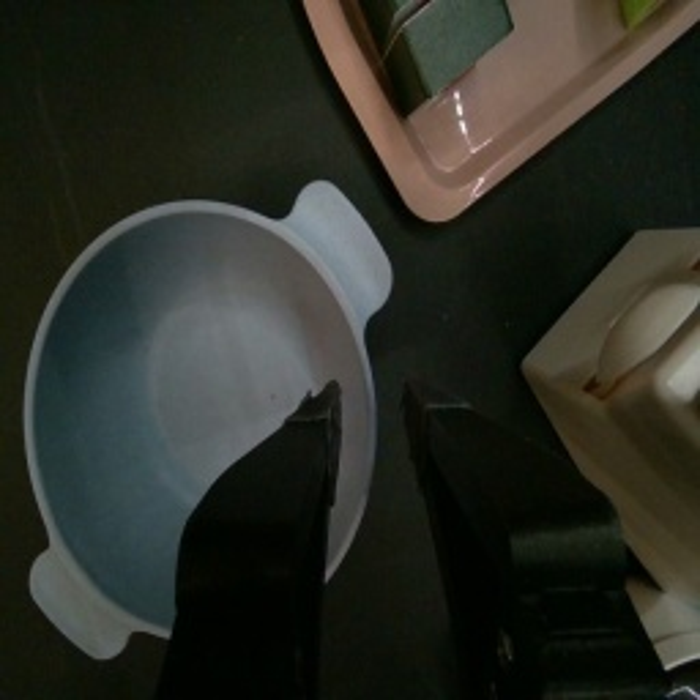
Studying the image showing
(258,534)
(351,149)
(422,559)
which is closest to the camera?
(258,534)

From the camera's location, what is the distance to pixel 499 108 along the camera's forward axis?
0.631ft

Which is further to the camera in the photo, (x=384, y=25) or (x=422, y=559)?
(x=422, y=559)

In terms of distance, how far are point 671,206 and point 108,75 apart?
0.861ft

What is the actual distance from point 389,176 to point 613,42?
11.4 centimetres

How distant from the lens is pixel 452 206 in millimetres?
191

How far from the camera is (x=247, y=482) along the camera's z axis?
0.283 feet

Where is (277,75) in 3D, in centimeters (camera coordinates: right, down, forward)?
(-3.2, -8.7, 18.1)

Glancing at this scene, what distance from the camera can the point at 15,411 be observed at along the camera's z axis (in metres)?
0.186

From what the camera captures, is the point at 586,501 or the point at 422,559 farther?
the point at 422,559

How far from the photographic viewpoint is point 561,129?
19.3 cm

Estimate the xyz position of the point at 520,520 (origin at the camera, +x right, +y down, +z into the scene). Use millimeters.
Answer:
(29, 22, 73)

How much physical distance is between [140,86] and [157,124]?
0.013 metres

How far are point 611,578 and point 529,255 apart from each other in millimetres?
153

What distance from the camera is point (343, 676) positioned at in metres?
0.221

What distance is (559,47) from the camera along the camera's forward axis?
19.2 centimetres

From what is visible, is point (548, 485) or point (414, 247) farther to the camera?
point (414, 247)

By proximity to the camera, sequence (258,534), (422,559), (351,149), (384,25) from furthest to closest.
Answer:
(422,559)
(351,149)
(384,25)
(258,534)

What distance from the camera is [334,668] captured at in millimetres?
220

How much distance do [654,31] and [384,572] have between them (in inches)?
9.00

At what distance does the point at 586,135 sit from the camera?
202mm

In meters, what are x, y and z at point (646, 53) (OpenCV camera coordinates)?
(0.134, -0.100, 0.193)
